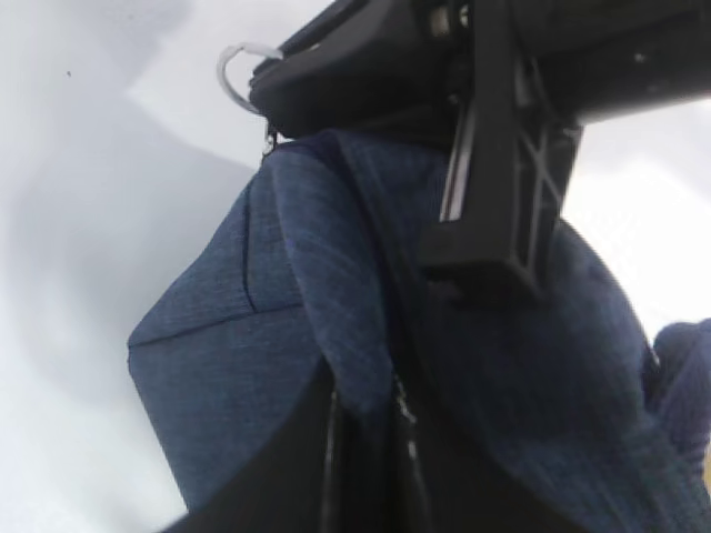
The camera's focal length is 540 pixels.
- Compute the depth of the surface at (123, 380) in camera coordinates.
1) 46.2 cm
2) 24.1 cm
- 2
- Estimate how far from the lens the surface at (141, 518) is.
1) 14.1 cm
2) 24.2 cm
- 2
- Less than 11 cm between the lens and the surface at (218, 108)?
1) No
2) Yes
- 1
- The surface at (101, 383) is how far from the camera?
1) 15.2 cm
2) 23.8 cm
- 2
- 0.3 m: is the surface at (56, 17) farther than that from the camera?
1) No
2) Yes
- 1
